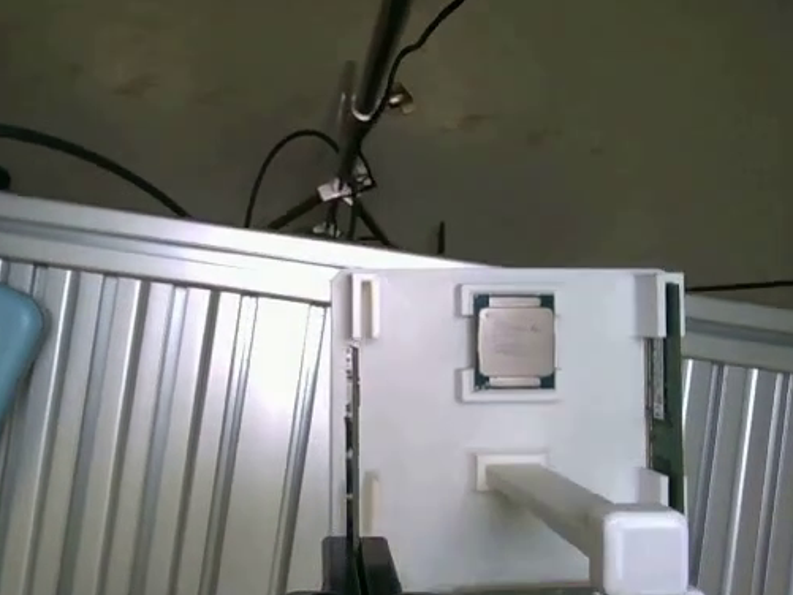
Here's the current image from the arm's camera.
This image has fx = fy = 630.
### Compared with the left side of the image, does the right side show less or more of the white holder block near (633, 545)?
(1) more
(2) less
1

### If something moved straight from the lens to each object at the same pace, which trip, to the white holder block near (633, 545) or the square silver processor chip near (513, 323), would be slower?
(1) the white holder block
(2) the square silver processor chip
2

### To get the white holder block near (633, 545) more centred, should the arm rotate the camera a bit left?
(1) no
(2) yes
1

